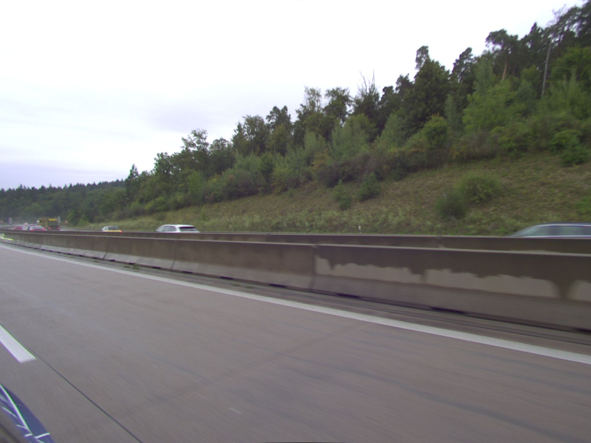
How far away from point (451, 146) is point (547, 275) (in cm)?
3554

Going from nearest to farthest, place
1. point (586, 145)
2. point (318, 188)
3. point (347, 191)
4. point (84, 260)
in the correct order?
point (84, 260), point (586, 145), point (347, 191), point (318, 188)

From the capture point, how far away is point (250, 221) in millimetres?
46614

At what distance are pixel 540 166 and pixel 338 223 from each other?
59.0ft

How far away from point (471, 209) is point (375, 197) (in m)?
10.5

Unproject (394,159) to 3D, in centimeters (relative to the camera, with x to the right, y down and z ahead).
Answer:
(1062, -647, 3911)

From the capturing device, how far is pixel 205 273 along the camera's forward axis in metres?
10.7

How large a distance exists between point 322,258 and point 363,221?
26.5 meters

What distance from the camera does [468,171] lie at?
3432 centimetres

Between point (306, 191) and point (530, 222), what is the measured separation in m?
27.1

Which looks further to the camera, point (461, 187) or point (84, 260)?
point (461, 187)

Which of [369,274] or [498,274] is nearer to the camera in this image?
[498,274]

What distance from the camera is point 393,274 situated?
6839 millimetres

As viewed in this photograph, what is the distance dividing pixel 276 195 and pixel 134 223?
3921 centimetres

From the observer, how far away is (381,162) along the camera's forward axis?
40173mm

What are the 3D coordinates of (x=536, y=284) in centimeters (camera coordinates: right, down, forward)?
(351, 89, 528)

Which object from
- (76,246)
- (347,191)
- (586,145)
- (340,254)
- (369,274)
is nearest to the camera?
(369,274)

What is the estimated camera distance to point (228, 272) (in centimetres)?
1008

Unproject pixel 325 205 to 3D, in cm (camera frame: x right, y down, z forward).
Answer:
(344, -178, 4165)

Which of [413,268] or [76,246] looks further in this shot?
[76,246]

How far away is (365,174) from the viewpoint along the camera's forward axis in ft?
126

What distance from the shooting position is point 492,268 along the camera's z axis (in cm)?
571

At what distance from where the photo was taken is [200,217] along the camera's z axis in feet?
198
